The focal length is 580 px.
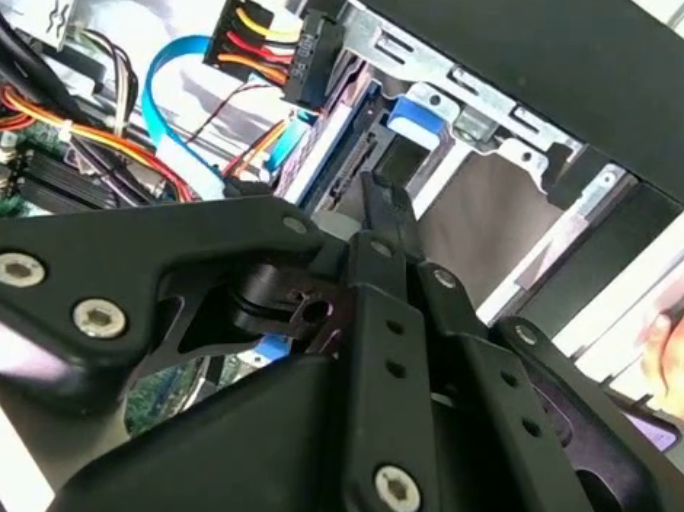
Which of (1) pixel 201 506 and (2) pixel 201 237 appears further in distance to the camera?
(2) pixel 201 237

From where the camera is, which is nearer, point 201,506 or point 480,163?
point 201,506

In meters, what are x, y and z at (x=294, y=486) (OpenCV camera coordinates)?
(-0.006, 0.027, 0.068)

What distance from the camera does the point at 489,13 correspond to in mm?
148

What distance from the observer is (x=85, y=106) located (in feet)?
1.078

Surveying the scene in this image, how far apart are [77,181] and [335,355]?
29.7 centimetres

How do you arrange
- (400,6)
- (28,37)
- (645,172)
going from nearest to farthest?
(400,6) → (645,172) → (28,37)

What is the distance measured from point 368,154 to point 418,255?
66 millimetres

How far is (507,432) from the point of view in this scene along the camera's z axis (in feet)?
0.274

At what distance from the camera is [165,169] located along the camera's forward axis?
0.269 m

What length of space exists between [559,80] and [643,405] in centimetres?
39.7

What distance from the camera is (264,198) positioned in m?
0.115

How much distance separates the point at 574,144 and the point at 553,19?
0.129 ft

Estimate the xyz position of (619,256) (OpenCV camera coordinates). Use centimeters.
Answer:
(8.9, 0.0, 18.6)

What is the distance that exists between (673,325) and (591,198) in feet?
0.973

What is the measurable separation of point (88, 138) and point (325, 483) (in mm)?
236

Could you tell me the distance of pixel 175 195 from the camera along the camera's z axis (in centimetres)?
32.3

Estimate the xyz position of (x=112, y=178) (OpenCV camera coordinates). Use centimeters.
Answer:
(-11.1, -3.8, 27.7)

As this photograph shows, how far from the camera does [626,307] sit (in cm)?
41.5

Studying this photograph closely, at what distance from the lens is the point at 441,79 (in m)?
0.162

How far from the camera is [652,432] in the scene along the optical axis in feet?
1.537

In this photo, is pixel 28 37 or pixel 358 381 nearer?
pixel 358 381

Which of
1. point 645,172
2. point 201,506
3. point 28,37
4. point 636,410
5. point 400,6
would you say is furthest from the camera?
point 636,410
